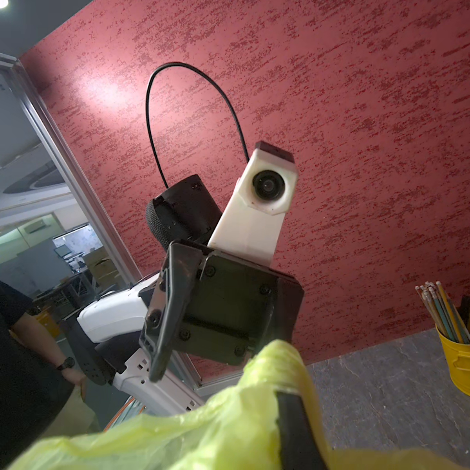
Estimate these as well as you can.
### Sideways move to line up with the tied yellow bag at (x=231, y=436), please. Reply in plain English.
Something like 10mm left.

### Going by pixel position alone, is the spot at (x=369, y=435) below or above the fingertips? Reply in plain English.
In the 2D image, the spot at (x=369, y=435) is below the fingertips.

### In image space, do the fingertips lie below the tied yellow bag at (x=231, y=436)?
No.

